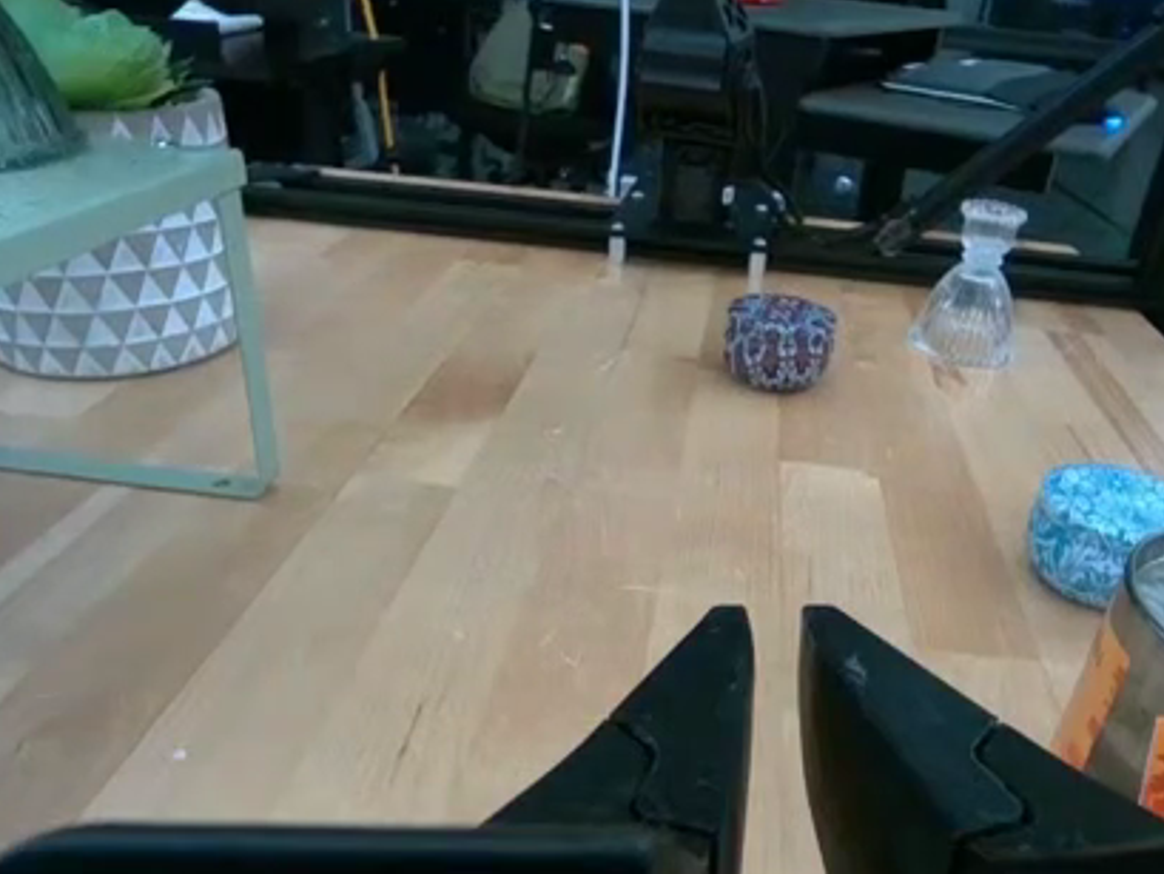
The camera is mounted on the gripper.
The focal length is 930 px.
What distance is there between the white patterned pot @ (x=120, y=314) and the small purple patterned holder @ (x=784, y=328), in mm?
about 339 millimeters
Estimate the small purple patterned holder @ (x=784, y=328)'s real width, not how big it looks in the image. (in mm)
about 59 millimeters
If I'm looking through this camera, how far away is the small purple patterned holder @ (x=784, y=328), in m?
about 0.507 meters
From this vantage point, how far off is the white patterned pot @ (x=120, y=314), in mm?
about 455 millimeters
